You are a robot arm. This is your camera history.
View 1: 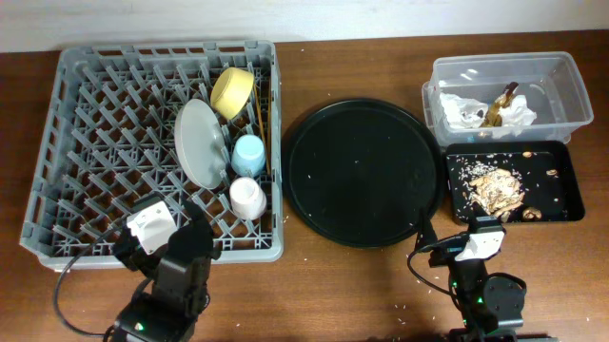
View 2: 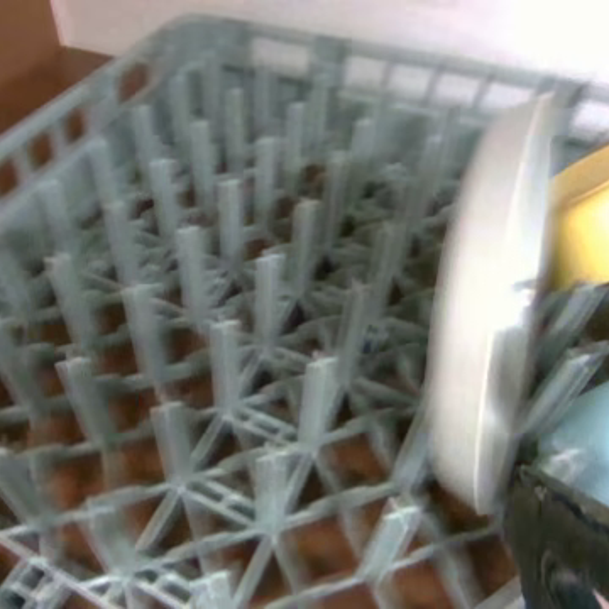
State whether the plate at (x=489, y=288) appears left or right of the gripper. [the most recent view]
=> Right
